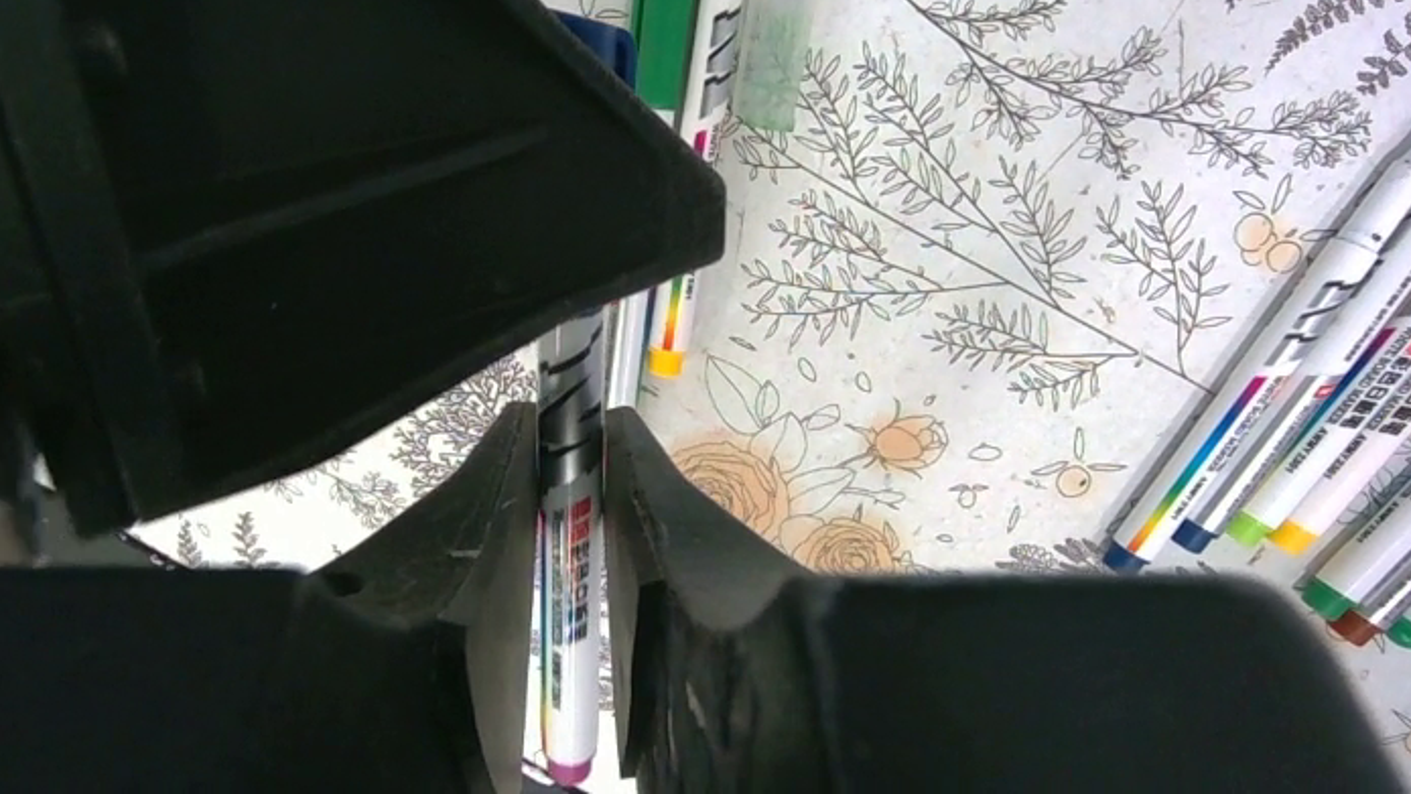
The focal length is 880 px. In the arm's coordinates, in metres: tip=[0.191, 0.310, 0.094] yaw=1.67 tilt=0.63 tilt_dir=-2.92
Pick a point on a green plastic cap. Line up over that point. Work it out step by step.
Green plastic cap: pixel (1330, 602)
Going straight down, the gripper lands at: (572, 424)
Offset right in the picture ≈ 0.193 m
Offset up in the picture ≈ -0.080 m
Picture right, in the arm's axes = (cos(yaw), sin(yaw)) = (cos(1.67), sin(1.67)) = (-0.099, 0.995)
Picture up, in the arm's axes = (-sin(yaw), cos(yaw)) = (-0.995, -0.099)
Move = offset right * picture right + offset up * picture up = 0.193 * (-0.099, 0.995) + (-0.080) * (-0.995, -0.099) = (0.060, 0.200) m
Target = tip + move = (0.191, 0.310) + (0.060, 0.200) = (0.251, 0.510) m
Length of the move = sqrt(0.060^2 + 0.200^2) = 0.209 m
Lined up before moving (within 0.02 m)? 0.209 >= 0.02, so no
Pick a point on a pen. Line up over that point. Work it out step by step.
Pen: pixel (709, 84)
Going straight down, the gripper lands at: (572, 424)
Offset right in the picture ≈ 0.026 m
Offset up in the picture ≈ 0.056 m
Picture right, in the arm's axes = (cos(yaw), sin(yaw)) = (cos(1.67), sin(1.67)) = (-0.099, 0.995)
Picture up, in the arm's axes = (-sin(yaw), cos(yaw)) = (-0.995, -0.099)
Move = offset right * picture right + offset up * picture up = 0.026 * (-0.099, 0.995) + 0.056 * (-0.995, -0.099) = (-0.058, 0.020) m
Target = tip + move = (0.191, 0.310) + (-0.058, 0.020) = (0.133, 0.330) m
Length of the move = sqrt((-0.058)^2 + 0.020^2) = 0.061 m
Lined up before moving (within 0.02 m)? 0.061 >= 0.02, so no
